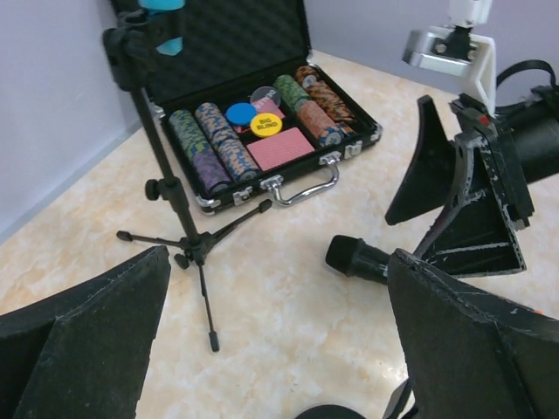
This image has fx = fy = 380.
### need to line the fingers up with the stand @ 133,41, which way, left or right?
That's left.

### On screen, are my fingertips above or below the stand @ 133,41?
The fingertips appear below the stand @ 133,41 in the photo.

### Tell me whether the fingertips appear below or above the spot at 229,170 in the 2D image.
The fingertips appear below the spot at 229,170 in the 2D image.

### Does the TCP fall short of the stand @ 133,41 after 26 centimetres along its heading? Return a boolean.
false

